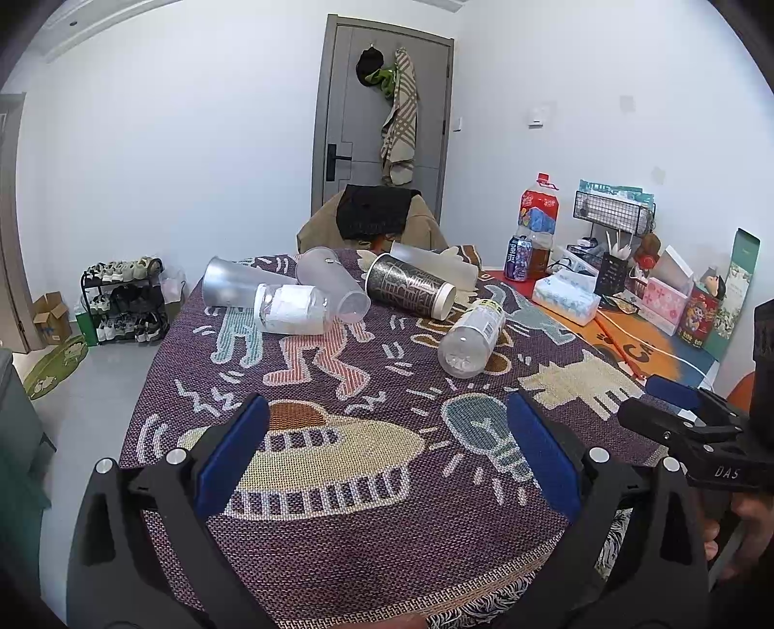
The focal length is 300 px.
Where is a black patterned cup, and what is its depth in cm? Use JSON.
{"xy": [396, 282], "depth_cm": 48.2}
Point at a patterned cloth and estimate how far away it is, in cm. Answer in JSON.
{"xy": [388, 494], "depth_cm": 21.1}
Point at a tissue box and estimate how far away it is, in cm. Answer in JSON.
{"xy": [576, 304], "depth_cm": 51.9}
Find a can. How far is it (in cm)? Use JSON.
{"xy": [520, 247], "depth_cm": 68.9}
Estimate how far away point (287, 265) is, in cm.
60.5
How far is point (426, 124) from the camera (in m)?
1.719
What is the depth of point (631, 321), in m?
0.571
